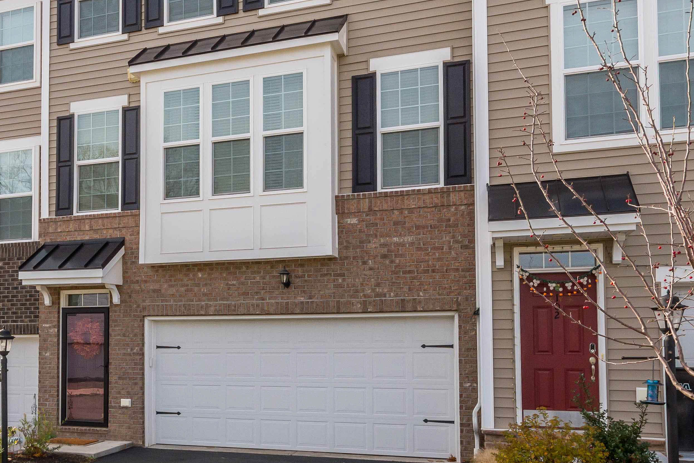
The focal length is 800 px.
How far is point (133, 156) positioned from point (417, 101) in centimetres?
469

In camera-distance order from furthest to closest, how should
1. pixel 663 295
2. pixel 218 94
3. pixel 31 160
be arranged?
pixel 31 160
pixel 218 94
pixel 663 295

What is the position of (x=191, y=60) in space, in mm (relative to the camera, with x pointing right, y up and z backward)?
(-2467, 2698, -12354)

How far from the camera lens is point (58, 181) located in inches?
530

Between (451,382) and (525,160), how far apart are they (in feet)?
10.4

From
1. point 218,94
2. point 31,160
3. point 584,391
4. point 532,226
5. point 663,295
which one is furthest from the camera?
point 31,160

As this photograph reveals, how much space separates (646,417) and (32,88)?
1164 centimetres

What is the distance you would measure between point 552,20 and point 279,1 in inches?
164

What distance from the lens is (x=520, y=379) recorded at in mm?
10708

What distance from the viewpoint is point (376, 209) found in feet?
38.5

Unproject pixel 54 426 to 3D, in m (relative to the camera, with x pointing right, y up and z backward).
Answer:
(-4.85, -3.22, -12.65)

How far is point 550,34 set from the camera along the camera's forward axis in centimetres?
1105

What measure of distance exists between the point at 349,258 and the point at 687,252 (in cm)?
771

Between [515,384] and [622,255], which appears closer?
[622,255]

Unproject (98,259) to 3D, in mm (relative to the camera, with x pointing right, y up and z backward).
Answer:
(-4034, -448, -12514)

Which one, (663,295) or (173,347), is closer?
(663,295)

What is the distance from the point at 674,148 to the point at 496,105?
7.35 ft

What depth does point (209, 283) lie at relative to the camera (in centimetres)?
1237

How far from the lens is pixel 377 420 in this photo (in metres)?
11.7

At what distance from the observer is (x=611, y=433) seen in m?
8.87

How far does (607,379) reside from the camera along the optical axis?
10.5m

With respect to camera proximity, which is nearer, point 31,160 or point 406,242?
point 406,242

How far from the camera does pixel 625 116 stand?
11.1 m
